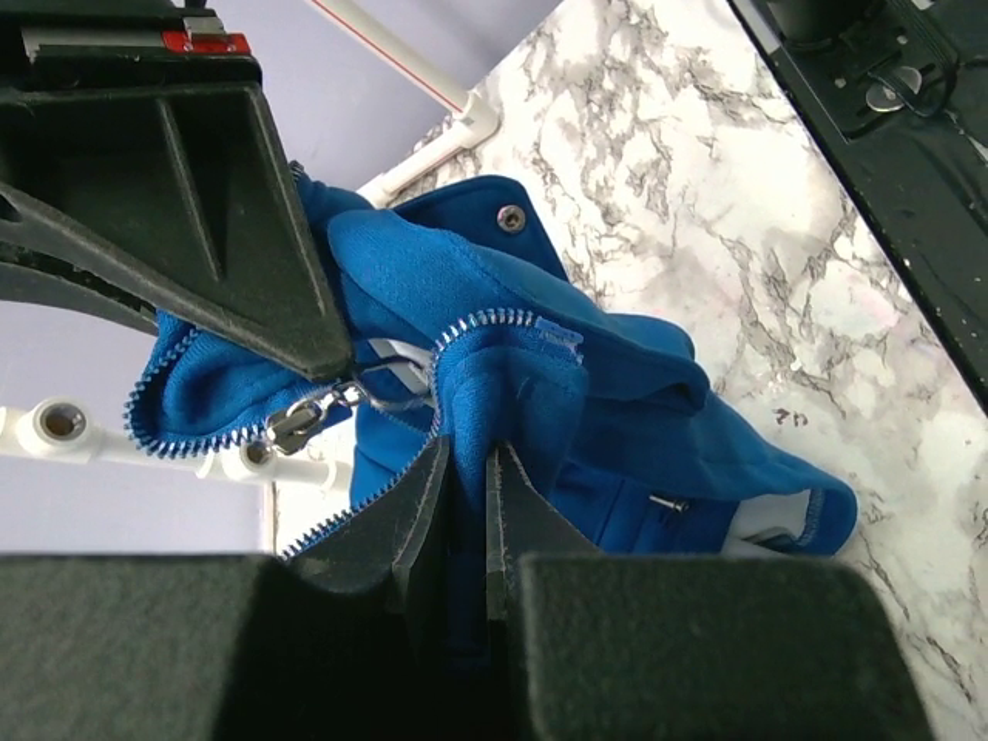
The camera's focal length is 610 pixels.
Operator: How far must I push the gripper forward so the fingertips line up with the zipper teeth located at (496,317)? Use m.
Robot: about 0.024 meters
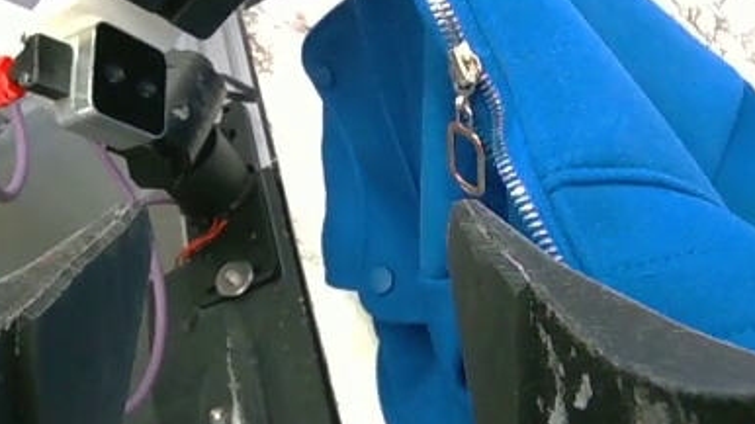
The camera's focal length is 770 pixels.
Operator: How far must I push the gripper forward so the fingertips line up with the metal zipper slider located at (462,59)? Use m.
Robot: about 0.065 meters
